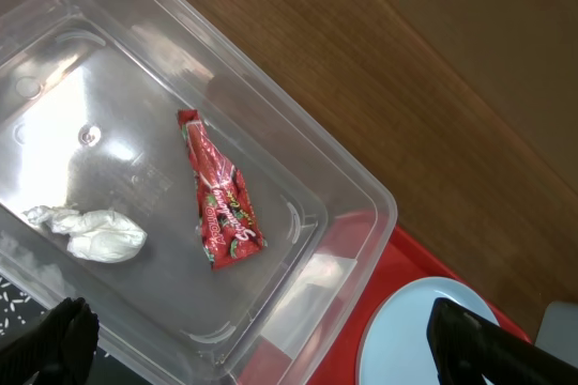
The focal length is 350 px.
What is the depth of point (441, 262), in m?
0.38
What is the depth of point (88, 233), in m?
0.25
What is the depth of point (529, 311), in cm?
41.3
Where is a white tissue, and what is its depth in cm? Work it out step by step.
Pixel: (106, 236)
Endpoints: (83, 258), (85, 213)
Span in the image = √((85 - 83)² + (258 - 213)²) = 45 px
Real span ≈ 3.2 cm
Distance = focal length × real span / span in the image = 350 × 3.2 / 45 = 24.9 cm
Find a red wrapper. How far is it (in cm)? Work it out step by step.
Pixel: (230, 230)
Endpoints: (187, 110), (240, 260)
Span in the image = √((240 - 187)² + (260 - 110)²) = 159 px
Real span ≈ 13.4 cm
Distance = focal length × real span / span in the image = 350 × 13.4 / 159 = 29.5 cm
